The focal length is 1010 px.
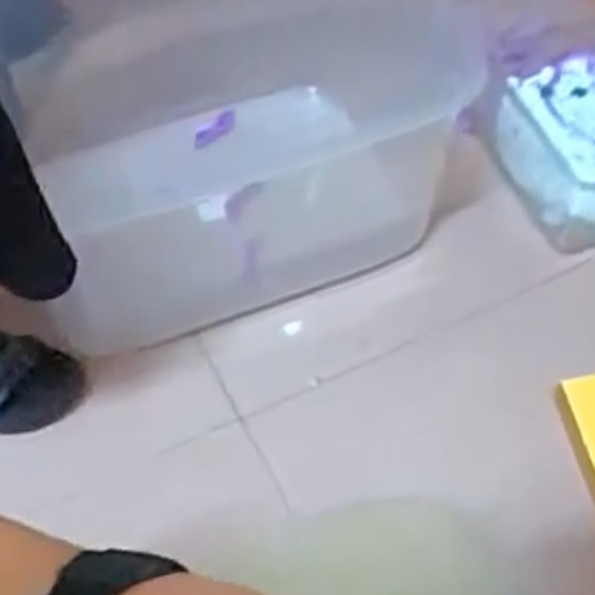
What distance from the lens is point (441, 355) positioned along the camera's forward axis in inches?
40.75

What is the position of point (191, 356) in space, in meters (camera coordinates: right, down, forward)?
(-0.107, 0.059, 1.021)

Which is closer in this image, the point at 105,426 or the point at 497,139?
the point at 105,426

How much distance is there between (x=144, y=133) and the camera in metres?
1.179

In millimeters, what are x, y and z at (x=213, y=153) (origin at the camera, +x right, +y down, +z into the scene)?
(-101, -171, 1192)

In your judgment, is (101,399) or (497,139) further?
(497,139)

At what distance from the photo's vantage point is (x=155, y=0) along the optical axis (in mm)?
1311

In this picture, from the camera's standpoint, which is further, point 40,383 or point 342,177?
point 342,177

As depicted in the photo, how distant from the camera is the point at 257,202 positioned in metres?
1.129

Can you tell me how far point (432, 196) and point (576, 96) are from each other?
0.778 ft

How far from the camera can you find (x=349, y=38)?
1.349m

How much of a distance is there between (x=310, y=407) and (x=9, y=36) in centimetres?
60.8

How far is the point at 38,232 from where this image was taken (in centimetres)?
68.2

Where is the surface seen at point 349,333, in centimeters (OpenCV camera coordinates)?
(5.3, 3.6, 104.2)

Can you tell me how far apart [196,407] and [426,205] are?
346mm

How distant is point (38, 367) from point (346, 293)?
32.2 centimetres

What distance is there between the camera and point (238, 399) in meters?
1.003

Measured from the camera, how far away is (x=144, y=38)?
134.6 cm

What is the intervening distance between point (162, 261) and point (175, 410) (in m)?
0.201

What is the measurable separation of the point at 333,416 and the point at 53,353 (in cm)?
28.7

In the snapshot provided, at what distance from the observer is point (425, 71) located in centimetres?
136.3
